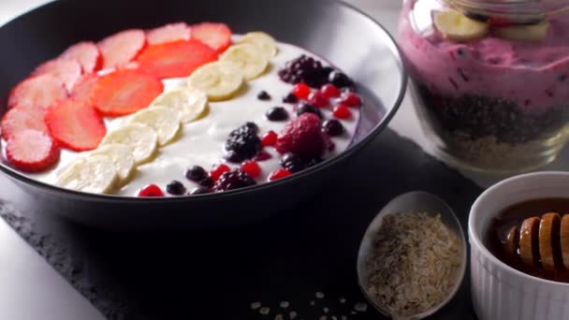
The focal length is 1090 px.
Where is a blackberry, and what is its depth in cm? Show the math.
Pixel: (305, 72)
Edge pixels: (279, 70), (328, 74)
Size in pixels = sqrt((328 - 279)**2 + (74 - 70)**2) = 49 px
Real size ~ 2.4 cm
Distance from the camera = focal length * real size / size in pixels = 1090 * 2.4 / 49 = 53.4 cm
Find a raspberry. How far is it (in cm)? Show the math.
Pixel: (302, 137)
Edge pixels: (275, 146), (320, 131)
Size in pixels = sqrt((320 - 275)**2 + (146 - 131)**2) = 47 px
Real size ~ 2.0 cm
Distance from the camera = focal length * real size / size in pixels = 1090 * 2.0 / 47 = 46.4 cm
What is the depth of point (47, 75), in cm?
53.0
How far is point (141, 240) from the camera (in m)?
0.44
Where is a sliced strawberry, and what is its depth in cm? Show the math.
Pixel: (175, 58)
Edge pixels: (138, 64), (216, 53)
Size in pixels = sqrt((216 - 138)**2 + (64 - 53)**2) = 79 px
Real size ~ 3.9 cm
Distance from the camera = focal length * real size / size in pixels = 1090 * 3.9 / 79 = 53.8 cm
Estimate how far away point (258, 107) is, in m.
0.50
